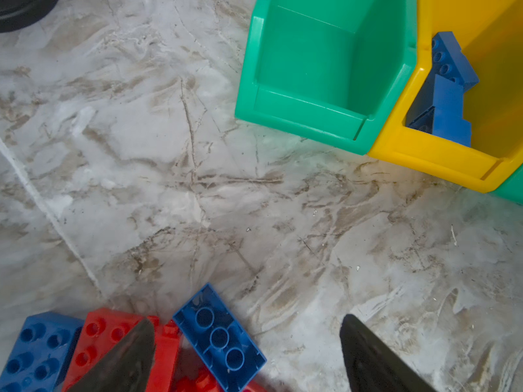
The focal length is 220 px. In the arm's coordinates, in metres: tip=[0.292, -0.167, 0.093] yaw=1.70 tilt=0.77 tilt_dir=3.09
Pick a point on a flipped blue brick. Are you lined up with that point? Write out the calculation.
Flipped blue brick: pixel (220, 339)
Where the gripper would land if it went straight down: (229, 303)
Error right in the picture ≈ -0.008 m
Error up in the picture ≈ -0.019 m
Picture right, in the arm's axes = (cos(yaw), sin(yaw)) = (cos(1.70), sin(1.70)) = (-0.129, 0.992)
Picture up, in the arm's axes = (-sin(yaw), cos(yaw)) = (-0.992, -0.129)
Move = error right × picture right + error up × picture up = -0.008 × (-0.129, 0.992) + (-0.019) × (-0.992, -0.129) = (0.020, -0.005) m
Goal = tip + move = (0.292, -0.167) + (0.020, -0.005) = (0.312, -0.172) m
Distance to move = √(0.020² + (-0.005)²) = 0.021 m
Lined up (within 0.02 m)? 0.021 ≥ 0.02, so no
